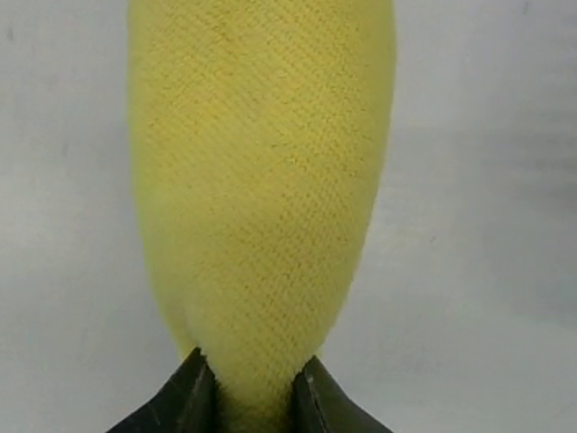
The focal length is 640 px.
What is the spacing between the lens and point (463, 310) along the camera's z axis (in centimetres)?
27.3

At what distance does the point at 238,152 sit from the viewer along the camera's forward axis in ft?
0.397

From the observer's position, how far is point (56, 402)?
0.257 metres

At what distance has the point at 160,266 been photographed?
12.9 cm

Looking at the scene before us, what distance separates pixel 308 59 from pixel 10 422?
0.213 m

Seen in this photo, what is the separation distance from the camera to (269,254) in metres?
0.118

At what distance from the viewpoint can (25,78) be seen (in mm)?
268

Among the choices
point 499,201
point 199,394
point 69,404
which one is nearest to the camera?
point 199,394

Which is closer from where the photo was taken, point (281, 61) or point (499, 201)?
point (281, 61)

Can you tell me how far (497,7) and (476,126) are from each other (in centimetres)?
5.1

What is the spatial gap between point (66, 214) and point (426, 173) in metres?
0.152

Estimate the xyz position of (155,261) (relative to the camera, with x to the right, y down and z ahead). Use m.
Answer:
(-0.027, 0.009, 0.130)

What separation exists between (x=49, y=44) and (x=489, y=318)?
8.56 inches

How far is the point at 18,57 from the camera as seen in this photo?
26.8 centimetres

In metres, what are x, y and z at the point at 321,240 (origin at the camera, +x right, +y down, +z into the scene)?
(0.006, 0.005, 0.120)

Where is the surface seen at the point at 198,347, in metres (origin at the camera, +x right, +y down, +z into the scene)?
(-0.019, 0.027, 0.129)

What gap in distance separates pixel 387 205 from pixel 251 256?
0.163 metres

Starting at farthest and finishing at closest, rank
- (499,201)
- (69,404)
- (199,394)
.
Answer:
(499,201) → (69,404) → (199,394)

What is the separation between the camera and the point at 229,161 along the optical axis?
12.1cm

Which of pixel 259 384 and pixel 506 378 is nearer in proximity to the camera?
pixel 259 384

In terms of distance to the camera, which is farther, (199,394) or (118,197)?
(118,197)

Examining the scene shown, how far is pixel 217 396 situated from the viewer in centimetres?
11.8

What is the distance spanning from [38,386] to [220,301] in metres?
0.174
